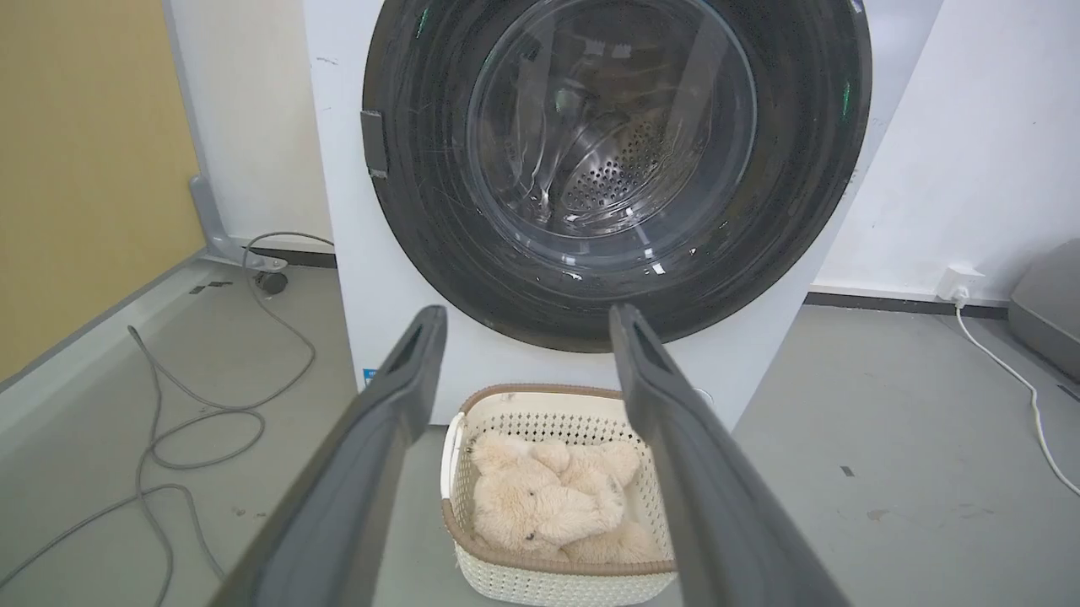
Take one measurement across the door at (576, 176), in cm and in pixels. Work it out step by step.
Real size ≈ 47.8 cm
Endpoints: (372, 176), (847, 176)
Size in the image = 847 - 372 = 475 px
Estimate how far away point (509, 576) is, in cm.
41.7
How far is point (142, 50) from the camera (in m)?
0.72
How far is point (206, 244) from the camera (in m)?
0.96
